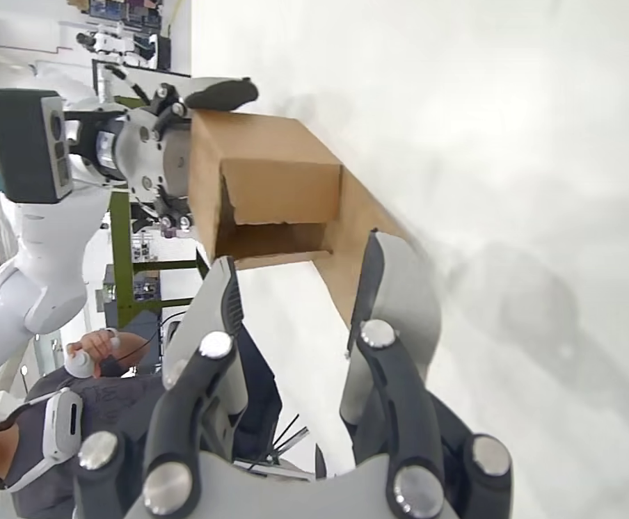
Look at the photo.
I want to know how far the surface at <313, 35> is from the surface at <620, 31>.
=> Looks like 7.8 in.
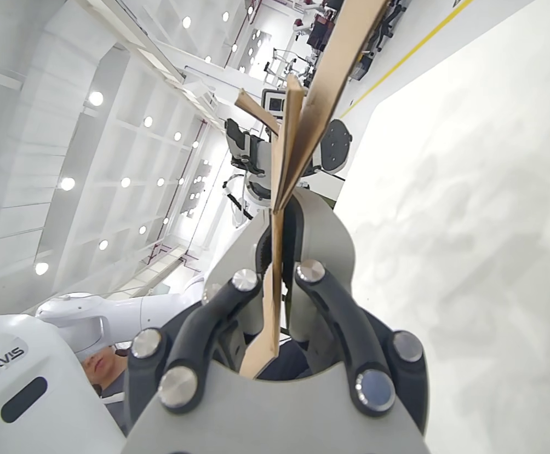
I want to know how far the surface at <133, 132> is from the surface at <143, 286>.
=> Looks like 133.3 in.
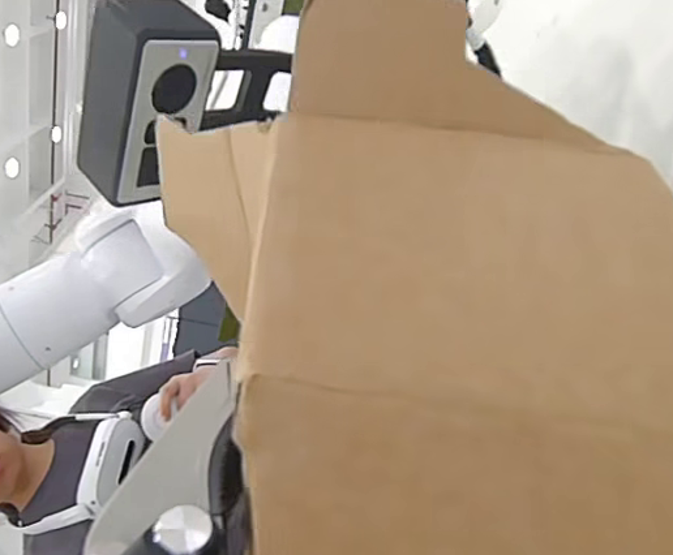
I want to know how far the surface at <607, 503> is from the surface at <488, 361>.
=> Looks like 0.9 in.
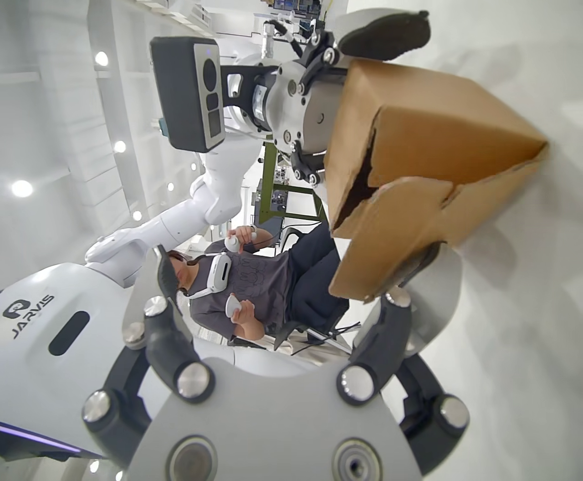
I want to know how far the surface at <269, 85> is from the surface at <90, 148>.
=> Looks like 217.8 in.
